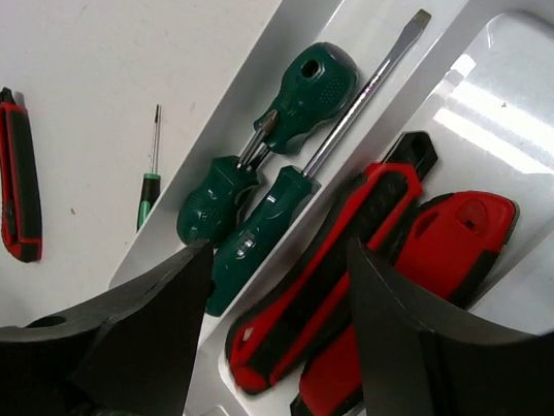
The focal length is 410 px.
Input: Let me know the depth of the point at column 219, row 340.
Output: 9.3 in
Input: What distance is there between the point at column 219, row 340 and the point at column 392, row 135?
Output: 5.9 in
Input: From the camera's point of view, which is nearer: the point at column 434, row 413 or the point at column 495, row 16?
Output: the point at column 434, row 413
Input: Where along the depth axis is the point at column 392, row 135, counting from the camera?
Output: 7.6 in
Input: How far does the camera sit from the point at column 119, row 314?
Output: 3.3 in
Input: How far apart, point to point, are the point at column 434, row 413 and the point at column 495, row 16?
Output: 7.0 in
Input: Checking: how far is the point at column 447, row 304 from my camera right now?
Output: 3.5 in
Input: Work out how far the point at column 447, row 304 is from the point at column 119, row 314.
Output: 2.8 in
